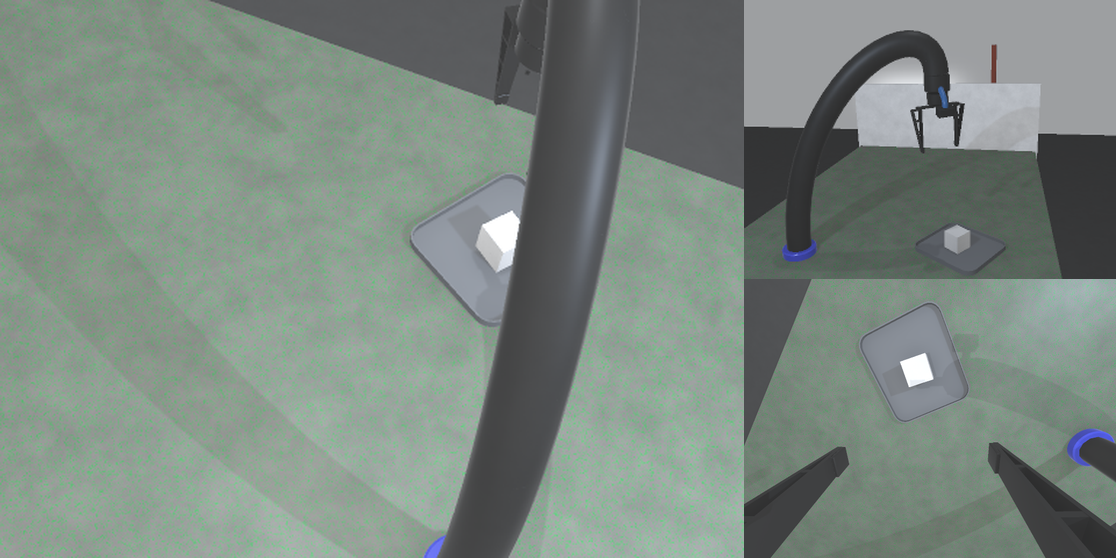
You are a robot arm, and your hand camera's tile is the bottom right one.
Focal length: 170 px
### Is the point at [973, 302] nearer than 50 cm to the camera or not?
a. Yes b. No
a

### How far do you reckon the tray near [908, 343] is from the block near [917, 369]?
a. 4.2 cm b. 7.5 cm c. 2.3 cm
b

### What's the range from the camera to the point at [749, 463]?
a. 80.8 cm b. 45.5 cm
b

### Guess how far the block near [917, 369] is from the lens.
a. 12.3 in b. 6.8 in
a

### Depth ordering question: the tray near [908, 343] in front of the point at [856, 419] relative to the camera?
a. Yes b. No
a

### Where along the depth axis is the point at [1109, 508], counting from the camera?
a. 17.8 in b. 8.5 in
a

